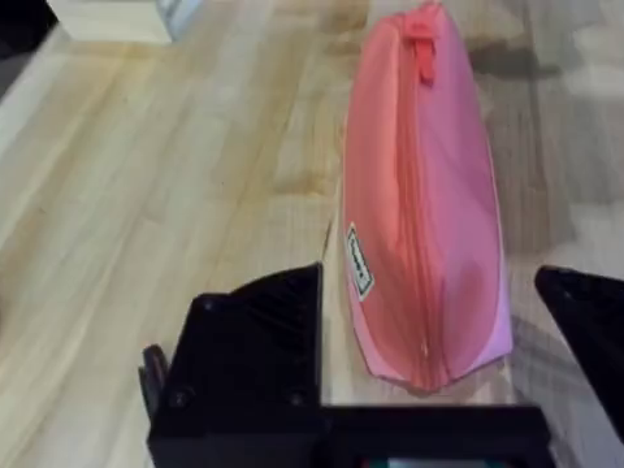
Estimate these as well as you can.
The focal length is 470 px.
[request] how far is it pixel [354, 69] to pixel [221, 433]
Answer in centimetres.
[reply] It's about 34.4 cm.
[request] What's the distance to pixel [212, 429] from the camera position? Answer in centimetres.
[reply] About 9.8 cm from the camera.
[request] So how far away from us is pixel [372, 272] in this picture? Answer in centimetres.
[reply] Estimated at 21.8 cm.
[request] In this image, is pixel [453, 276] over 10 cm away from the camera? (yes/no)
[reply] Yes.
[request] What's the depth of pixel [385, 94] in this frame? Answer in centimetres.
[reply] About 24.7 cm from the camera.
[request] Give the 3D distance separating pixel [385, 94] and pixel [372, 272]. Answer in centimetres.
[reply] Approximately 9.6 cm.
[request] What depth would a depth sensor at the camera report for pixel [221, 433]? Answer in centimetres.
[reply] Roughly 9.6 cm.
